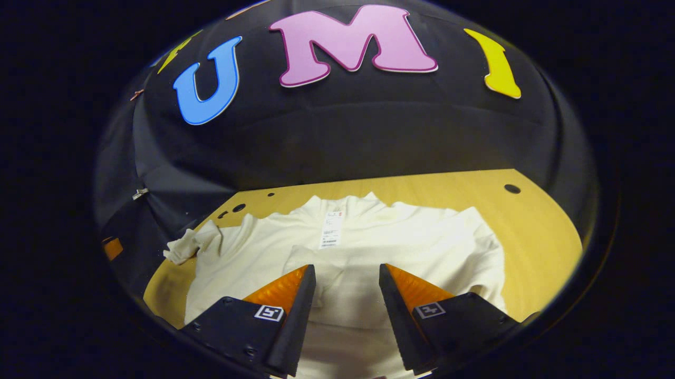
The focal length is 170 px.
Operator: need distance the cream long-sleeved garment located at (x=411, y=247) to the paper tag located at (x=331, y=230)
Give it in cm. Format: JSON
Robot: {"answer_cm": 14.8}
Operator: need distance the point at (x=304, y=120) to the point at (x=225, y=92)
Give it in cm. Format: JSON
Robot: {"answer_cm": 25.1}
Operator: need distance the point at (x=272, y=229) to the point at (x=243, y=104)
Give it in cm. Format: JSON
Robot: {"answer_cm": 37.1}
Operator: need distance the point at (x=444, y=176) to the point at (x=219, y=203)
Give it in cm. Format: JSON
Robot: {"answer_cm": 91.4}
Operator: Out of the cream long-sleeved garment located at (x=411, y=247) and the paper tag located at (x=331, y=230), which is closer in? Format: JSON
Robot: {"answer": "cream long-sleeved garment"}
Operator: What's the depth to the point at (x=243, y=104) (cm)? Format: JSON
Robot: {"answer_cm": 33.4}
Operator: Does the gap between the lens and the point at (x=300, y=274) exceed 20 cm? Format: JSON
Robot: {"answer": false}
